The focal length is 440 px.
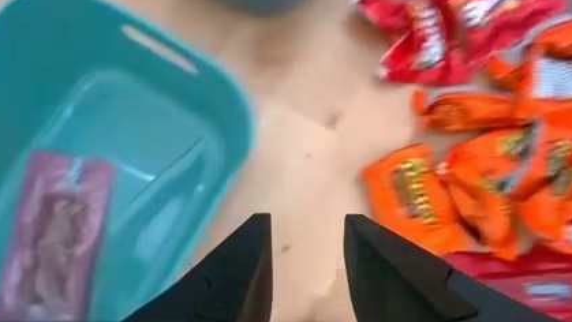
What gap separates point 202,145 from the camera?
0.29m

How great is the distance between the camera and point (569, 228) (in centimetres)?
27.0

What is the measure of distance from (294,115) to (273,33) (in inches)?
2.37

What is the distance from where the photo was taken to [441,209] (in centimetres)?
27.9

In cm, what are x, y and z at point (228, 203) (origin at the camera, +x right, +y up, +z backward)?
(-3.7, -2.8, -28.6)

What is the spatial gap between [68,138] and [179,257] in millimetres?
110

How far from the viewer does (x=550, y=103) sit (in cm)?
27.3

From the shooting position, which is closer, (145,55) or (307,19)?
(145,55)

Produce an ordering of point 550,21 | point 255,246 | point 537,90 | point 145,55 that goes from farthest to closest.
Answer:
point 550,21 > point 537,90 > point 145,55 > point 255,246

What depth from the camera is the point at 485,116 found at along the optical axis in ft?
0.94

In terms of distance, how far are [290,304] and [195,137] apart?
0.12 meters

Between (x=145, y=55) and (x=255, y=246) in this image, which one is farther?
(x=145, y=55)

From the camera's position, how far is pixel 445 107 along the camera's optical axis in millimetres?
287

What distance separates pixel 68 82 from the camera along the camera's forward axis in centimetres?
27.8

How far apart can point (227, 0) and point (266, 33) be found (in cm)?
3.4

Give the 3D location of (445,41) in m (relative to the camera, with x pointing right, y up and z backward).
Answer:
(0.108, 0.081, -0.302)

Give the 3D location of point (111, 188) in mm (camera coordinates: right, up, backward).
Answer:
(-111, -18, -278)

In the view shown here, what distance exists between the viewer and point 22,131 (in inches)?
10.48

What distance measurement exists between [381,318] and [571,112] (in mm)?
245

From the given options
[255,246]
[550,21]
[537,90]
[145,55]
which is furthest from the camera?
[550,21]

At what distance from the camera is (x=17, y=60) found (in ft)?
0.78

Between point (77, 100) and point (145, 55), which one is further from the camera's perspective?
point (77, 100)
